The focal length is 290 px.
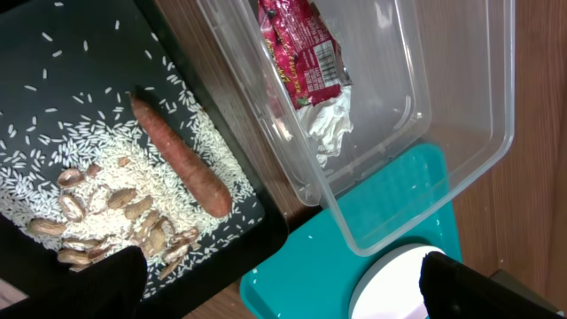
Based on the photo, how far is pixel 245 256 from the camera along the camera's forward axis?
0.980 ft

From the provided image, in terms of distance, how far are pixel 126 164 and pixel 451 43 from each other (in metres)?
0.31

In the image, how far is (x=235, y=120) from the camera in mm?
264

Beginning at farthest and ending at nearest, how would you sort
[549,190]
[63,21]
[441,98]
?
[549,190]
[441,98]
[63,21]

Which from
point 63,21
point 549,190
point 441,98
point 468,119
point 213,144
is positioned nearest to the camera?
point 63,21

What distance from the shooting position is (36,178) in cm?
21.5

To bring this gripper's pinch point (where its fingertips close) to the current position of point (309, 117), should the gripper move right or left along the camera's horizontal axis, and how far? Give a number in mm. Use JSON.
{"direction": "right", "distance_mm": 22}

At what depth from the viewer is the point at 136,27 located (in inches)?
8.22

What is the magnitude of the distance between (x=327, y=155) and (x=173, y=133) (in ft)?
0.45

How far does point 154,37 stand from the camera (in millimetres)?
215

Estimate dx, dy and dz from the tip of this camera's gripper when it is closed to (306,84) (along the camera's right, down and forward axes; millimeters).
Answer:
(18, -95, 136)

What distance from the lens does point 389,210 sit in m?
0.39

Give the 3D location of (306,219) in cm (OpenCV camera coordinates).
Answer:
(2.6, 6.9, 33.8)

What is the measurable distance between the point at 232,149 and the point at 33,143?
148 millimetres

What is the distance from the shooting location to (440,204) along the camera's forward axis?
0.26 m

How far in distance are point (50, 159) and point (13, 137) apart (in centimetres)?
2.5

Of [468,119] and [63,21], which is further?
[468,119]

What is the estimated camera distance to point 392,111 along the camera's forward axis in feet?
1.07

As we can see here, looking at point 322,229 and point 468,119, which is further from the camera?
point 322,229

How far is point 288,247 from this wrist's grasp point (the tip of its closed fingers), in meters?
0.25

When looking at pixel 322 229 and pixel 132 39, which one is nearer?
pixel 132 39

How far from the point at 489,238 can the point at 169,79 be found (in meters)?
0.59

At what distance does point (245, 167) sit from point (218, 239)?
82 millimetres

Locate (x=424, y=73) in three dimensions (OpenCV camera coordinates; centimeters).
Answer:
(15.6, -9.7, 31.7)

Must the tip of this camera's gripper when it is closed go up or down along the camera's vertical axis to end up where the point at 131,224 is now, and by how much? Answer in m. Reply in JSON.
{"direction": "down", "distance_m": 0.022}

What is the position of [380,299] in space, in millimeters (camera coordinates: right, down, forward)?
(140, 202, 418)

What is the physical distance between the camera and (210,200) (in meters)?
0.25
